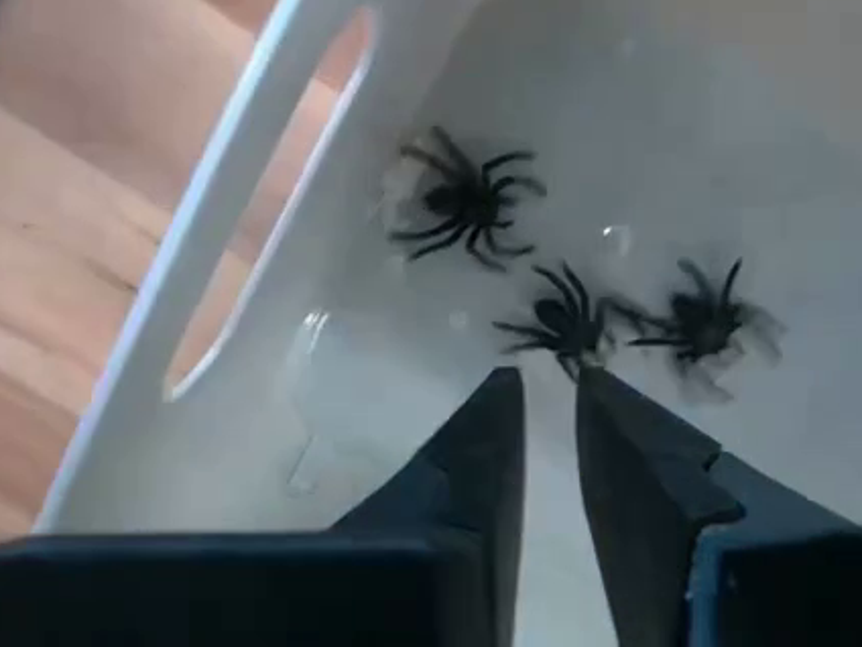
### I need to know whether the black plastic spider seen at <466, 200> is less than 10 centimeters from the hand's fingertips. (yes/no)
yes

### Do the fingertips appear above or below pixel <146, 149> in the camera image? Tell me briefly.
In the camera image, the fingertips are below pixel <146, 149>.

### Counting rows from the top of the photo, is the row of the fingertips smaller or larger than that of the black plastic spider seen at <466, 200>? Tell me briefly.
The row number is larger for the fingertips.

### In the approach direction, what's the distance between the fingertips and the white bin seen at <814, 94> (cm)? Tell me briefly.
Approx. 5.0 centimeters.

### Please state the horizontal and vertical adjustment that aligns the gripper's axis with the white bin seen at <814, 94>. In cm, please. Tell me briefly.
Just 5.9 centimeters right and 4.4 centimeters up.

